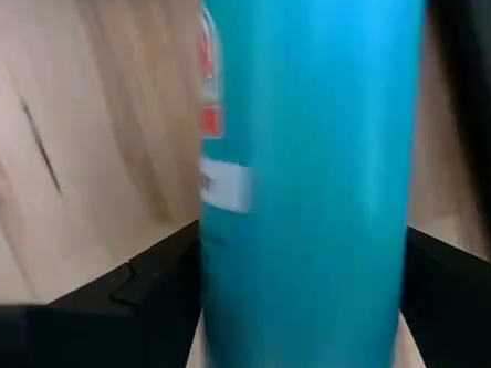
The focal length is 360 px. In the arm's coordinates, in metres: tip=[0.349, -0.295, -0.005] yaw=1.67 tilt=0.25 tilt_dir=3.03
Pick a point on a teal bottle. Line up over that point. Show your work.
Teal bottle: at (311, 161)
Spot straight below the gripper: (301, 233)
Error right in the picture ≈ -0.004 m
Error up in the picture ≈ 0.026 m
Picture right, in the arm's axes = (cos(yaw), sin(yaw)) = (cos(1.67), sin(1.67)) = (-0.099, 0.995)
Picture up, in the arm's axes = (-sin(yaw), cos(yaw)) = (-0.995, -0.099)
Move = error right · picture right + error up · picture up = -0.004 · (-0.099, 0.995) + 0.026 · (-0.995, -0.099) = (-0.025, -0.007) m
New position = tip + move = (0.349, -0.295) + (-0.025, -0.007) = (0.324, -0.302) m
Length of the move = √((-0.025)² + (-0.007)²) = 0.026 m
Already lined up (within 0.02 m)? 0.026 ≥ 0.02, so no
